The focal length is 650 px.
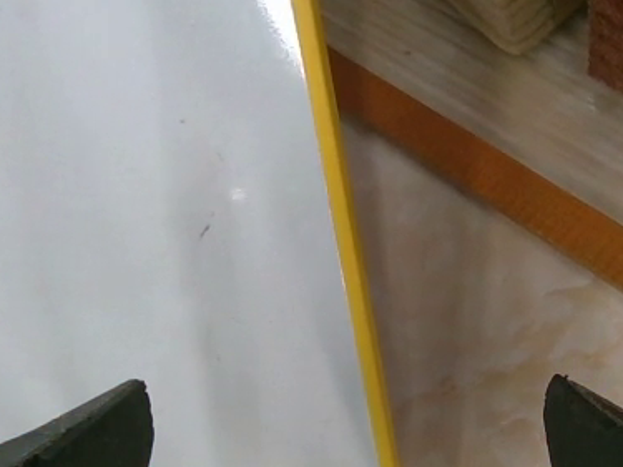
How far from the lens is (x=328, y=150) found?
0.626ft

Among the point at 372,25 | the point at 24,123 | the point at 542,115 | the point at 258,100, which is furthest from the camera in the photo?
the point at 372,25

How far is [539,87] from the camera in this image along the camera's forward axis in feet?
0.958

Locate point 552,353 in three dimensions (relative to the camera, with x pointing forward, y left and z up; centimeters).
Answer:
(26.1, -10.1, -5.0)

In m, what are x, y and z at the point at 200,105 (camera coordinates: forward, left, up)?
(0.205, 0.033, 0.038)

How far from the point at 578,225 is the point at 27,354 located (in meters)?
0.235

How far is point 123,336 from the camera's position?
253mm

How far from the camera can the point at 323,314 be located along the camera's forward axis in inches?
8.26

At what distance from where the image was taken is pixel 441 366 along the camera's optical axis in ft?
0.920

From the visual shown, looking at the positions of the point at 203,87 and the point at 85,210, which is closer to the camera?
the point at 203,87

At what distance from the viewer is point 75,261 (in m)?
0.251

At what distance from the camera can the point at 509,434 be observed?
0.851 feet

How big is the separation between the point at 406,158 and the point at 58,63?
15.9 centimetres

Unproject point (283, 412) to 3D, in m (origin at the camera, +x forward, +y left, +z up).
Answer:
(0.231, 0.010, -0.065)

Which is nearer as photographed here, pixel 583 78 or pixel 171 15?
pixel 171 15

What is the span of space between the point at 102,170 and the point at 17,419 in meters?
0.144

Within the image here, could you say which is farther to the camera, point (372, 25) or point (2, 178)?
point (372, 25)

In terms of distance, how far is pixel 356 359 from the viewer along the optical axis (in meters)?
0.210

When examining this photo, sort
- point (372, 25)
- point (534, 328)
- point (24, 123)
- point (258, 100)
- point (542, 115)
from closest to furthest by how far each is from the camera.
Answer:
point (258, 100) < point (24, 123) < point (534, 328) < point (542, 115) < point (372, 25)

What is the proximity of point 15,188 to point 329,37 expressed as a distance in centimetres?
17.4

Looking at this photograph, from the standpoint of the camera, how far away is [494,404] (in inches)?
10.45

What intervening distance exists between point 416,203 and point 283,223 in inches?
4.66

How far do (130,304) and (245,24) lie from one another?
0.369ft
